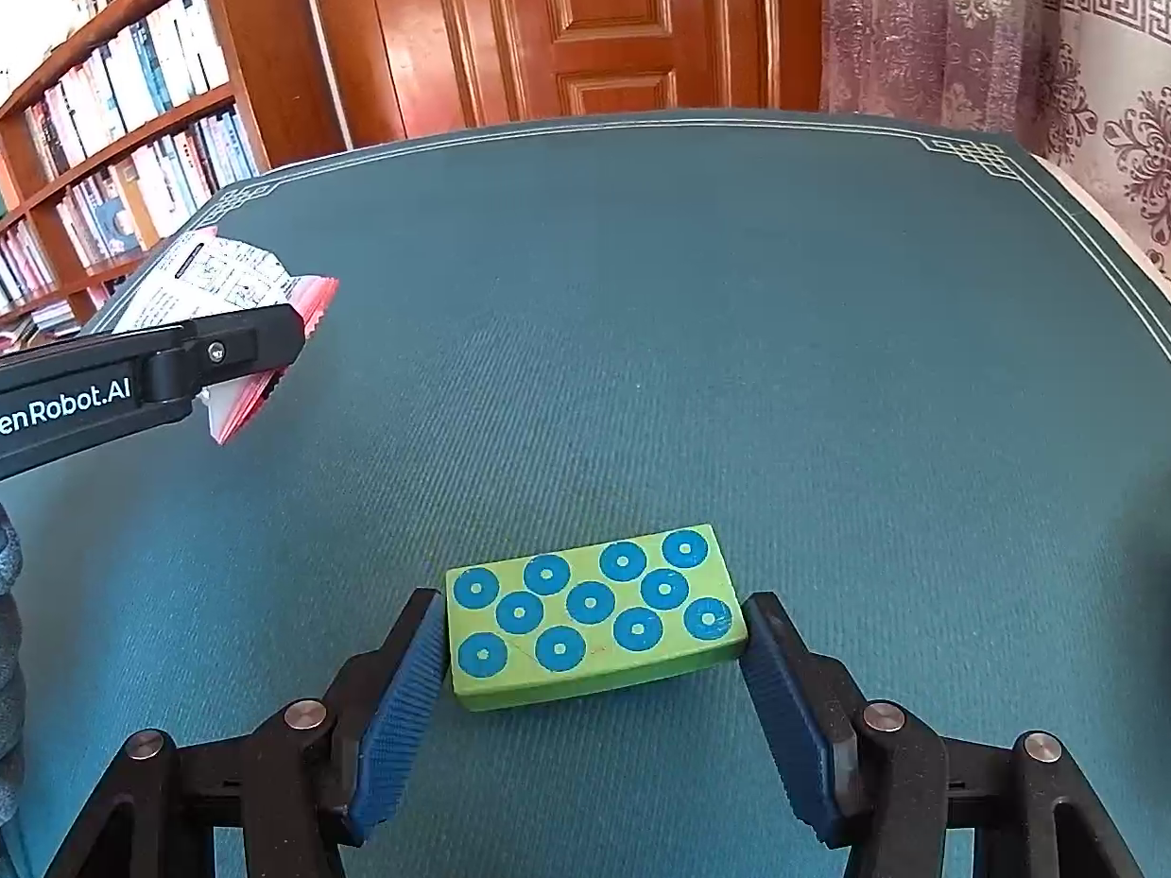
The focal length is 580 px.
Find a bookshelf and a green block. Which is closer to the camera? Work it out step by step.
Bookshelf: at (278, 22), depth ≈ 65.4 cm
Green block: at (588, 619), depth ≈ 11.3 cm
Depths: 11.3 < 65.4
Answer: green block
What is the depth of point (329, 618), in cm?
15.9
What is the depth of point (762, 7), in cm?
68.0
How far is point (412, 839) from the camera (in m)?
0.115
